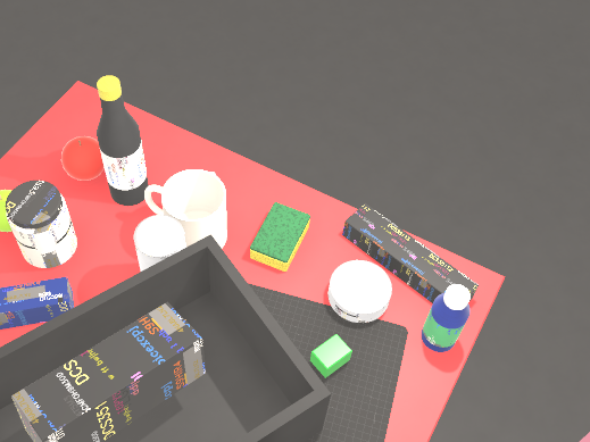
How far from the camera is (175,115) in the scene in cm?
229.0

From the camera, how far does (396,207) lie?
2141 millimetres

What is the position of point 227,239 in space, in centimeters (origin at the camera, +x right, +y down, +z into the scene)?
(-9.9, 2.7, 113.7)

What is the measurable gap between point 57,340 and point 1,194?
27.8cm

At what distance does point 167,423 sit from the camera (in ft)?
3.183

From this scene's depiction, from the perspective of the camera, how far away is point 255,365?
3.355 feet

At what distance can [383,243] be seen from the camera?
1.102 meters

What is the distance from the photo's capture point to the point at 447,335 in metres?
1.013

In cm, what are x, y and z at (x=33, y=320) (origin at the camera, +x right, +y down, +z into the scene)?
(-35.7, 13.7, 103.3)

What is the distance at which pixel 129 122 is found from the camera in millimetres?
1040

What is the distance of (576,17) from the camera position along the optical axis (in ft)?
8.599

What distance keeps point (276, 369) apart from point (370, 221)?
272mm

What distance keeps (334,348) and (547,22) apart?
6.385 feet

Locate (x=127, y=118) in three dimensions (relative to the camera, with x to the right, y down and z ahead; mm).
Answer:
(-227, -139, 1037)

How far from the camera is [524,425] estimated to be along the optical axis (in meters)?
1.809
